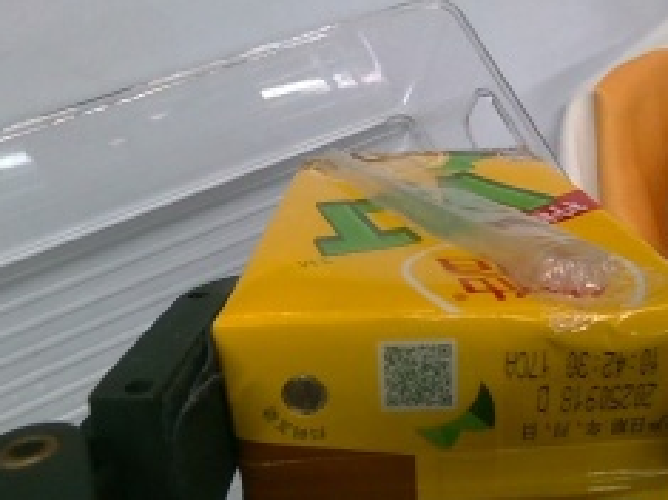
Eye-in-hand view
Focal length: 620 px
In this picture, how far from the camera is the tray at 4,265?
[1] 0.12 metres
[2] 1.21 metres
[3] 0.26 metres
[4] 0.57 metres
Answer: 3
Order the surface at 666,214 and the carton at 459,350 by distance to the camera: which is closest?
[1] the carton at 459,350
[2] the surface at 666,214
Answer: 1
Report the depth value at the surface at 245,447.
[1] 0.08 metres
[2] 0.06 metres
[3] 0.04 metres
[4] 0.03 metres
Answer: 1
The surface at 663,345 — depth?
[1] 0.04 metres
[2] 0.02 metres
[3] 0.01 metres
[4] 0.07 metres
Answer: 4
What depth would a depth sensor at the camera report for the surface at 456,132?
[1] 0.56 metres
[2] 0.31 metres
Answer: 2
